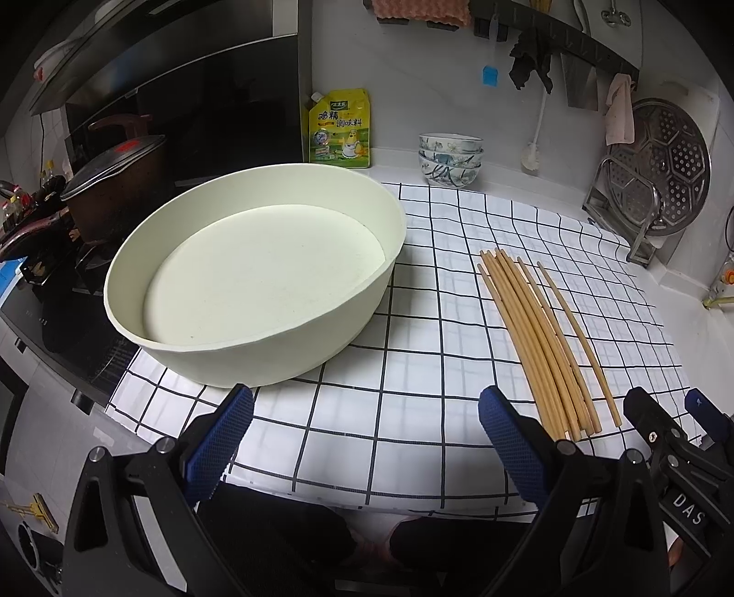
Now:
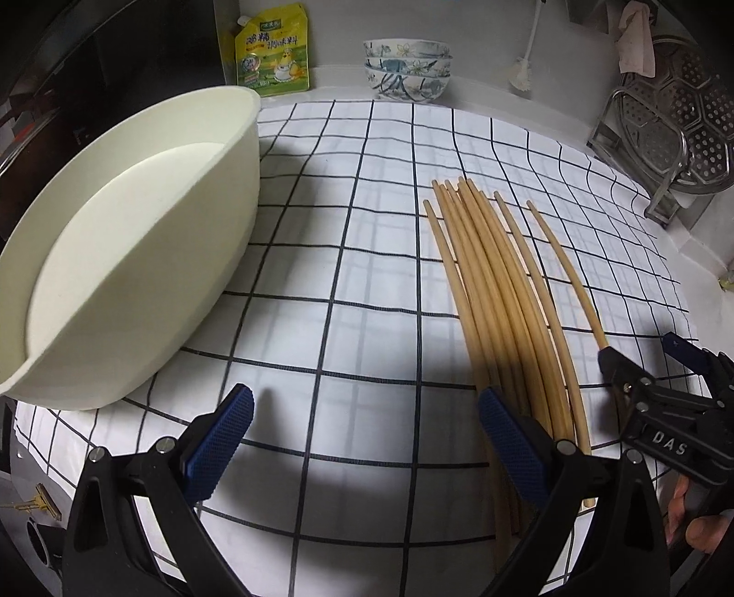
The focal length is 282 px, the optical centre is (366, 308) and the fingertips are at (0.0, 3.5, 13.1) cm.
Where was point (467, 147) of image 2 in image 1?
[496, 225]
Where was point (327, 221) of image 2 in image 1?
[424, 275]
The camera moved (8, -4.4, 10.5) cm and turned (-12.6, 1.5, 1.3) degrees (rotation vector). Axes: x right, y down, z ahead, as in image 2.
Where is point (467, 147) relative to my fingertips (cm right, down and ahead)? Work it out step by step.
Same point in image 1: (496, 225)
Lens distortion: too large to triangulate
Depth ~ 25.4 cm
Right of the camera ~ 10.8 cm
Down from the camera ~ -17.3 cm
Offset = (right, down, depth) - fingertips = (10.8, -17.3, 25.4) - (0.0, 3.5, 13.1) = (10.8, -20.8, 12.3) cm
Between the fingers? no
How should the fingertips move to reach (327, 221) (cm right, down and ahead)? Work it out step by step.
Same point in image 1: (424, 275)
Lens distortion: small
Corrected for the turn = (424, 275) rotated by (12.6, -1.5, -1.3) degrees = (418, 208)
Disparity in x = 418 - 327 = 91 px
Pixels from centre = 418 - 366 = 52 px
Depth = (focal length * move right - pixels from centre * move ahead) / disparity = (282 * 8 - 52 * 10.5) / 91 = (2256 - 546) / 91 = 1710 / 91 = 18.8 cm
Right of the camera ~ -2.7 cm
Down from the camera ~ -6.1 cm
Offset = (right, down, depth) - fingertips = (-2.7, -6.1, 18.8) - (0.0, 3.5, 13.1) = (-2.7, -9.6, 5.7) cm
Between the fingers? no
